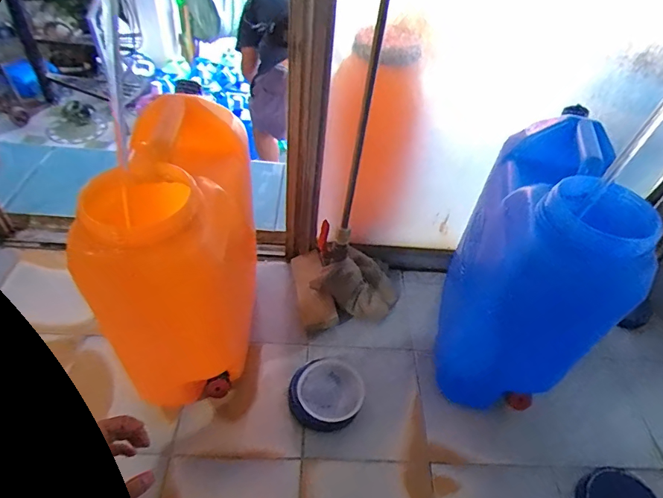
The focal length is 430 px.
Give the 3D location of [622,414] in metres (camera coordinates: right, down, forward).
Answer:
(0.520, 0.295, 0.770)

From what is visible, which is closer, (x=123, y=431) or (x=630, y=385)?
(x=123, y=431)

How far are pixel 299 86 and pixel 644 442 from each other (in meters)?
0.82

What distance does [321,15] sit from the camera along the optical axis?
586mm

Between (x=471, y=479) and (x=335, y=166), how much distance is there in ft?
1.82

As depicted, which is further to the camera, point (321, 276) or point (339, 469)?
point (321, 276)

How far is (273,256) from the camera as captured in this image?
96.5cm

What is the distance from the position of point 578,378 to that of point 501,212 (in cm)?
42.8

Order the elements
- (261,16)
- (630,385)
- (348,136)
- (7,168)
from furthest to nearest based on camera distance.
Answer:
(261,16)
(7,168)
(630,385)
(348,136)

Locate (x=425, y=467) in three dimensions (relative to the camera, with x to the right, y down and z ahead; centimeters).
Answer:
(14.8, 34.3, 67.7)

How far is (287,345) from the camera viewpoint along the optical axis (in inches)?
31.67

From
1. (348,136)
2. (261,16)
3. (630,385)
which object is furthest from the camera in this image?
(261,16)

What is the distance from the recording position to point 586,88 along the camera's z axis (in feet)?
2.24

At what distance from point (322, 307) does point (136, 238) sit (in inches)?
19.04

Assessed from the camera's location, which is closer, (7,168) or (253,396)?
(253,396)

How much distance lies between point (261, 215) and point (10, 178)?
2.056 feet

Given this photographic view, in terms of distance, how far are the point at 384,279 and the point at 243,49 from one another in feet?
5.68

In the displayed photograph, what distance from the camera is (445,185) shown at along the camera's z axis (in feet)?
2.82

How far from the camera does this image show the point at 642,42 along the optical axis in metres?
0.63

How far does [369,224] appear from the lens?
0.91m

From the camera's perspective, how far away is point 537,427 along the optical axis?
0.72 meters

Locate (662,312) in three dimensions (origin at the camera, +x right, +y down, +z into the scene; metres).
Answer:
(0.710, 0.136, 0.923)

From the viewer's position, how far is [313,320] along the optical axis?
0.86 metres
